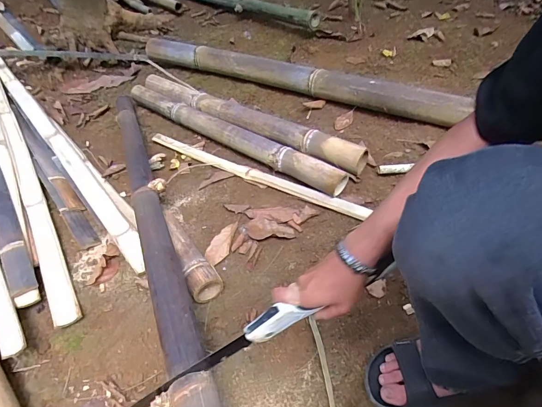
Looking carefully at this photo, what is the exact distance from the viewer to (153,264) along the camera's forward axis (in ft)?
2.056

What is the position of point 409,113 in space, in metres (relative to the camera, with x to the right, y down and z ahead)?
(0.405, -0.263, 1.012)

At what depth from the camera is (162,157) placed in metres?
1.054

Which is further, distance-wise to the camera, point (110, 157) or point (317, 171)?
point (110, 157)

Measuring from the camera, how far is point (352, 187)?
2.926 ft

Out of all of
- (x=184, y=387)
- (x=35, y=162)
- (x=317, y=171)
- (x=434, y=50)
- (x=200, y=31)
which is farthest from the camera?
(x=200, y=31)

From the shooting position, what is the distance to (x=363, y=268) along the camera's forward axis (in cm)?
41.9

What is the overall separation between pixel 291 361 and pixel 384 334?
18.0 cm

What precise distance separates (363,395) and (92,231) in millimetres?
705

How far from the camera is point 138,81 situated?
147.3cm

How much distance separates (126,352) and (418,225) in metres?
0.622

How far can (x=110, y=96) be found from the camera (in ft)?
4.564

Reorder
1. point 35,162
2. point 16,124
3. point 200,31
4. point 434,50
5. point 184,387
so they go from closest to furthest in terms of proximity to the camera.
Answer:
point 184,387 → point 35,162 → point 16,124 → point 434,50 → point 200,31

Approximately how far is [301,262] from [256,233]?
0.447ft

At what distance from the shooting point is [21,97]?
1355 millimetres

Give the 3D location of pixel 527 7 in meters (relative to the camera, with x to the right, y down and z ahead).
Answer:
(1.126, -0.858, 1.526)

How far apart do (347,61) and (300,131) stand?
0.507 meters

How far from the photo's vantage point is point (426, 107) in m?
0.975

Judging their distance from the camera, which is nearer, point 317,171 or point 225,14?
point 317,171

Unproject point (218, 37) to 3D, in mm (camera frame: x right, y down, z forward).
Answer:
(-240, -759, 1588)

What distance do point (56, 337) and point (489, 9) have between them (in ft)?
6.551

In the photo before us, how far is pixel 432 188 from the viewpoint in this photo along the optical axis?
0.253 metres

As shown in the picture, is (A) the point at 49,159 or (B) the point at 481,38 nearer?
(A) the point at 49,159
